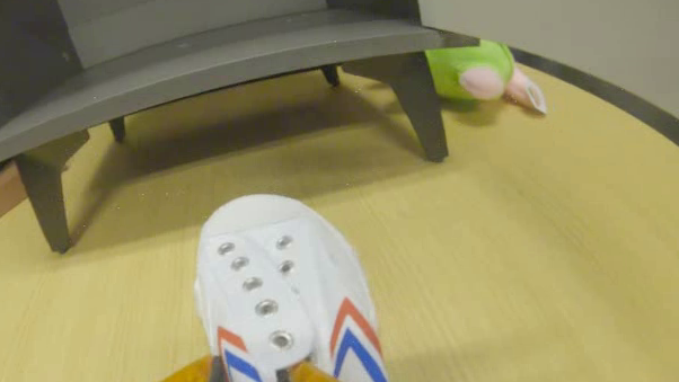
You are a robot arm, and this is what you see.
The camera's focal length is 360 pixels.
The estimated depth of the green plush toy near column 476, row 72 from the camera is 39.2cm.
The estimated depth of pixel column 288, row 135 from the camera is 43.6cm.
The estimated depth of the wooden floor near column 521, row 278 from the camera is 23.3cm.
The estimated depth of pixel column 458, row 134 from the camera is 41.2cm.
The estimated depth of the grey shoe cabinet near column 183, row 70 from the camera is 21.8cm.
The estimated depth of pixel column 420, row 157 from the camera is 37.7cm.
